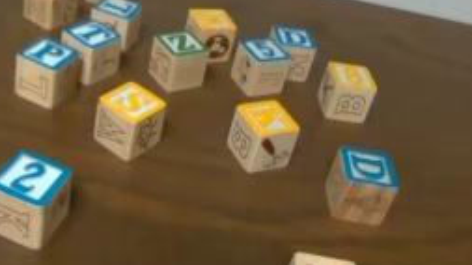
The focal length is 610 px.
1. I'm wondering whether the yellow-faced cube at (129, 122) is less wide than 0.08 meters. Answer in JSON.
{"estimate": true}
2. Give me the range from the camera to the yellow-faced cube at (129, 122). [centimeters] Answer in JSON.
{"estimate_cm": 34.4}
